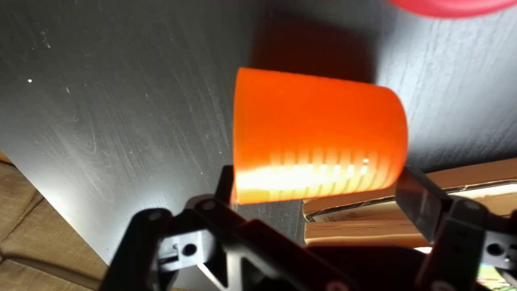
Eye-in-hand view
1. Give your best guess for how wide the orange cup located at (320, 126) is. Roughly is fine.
6 centimetres.
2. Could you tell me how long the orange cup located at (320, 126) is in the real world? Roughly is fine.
8 centimetres.
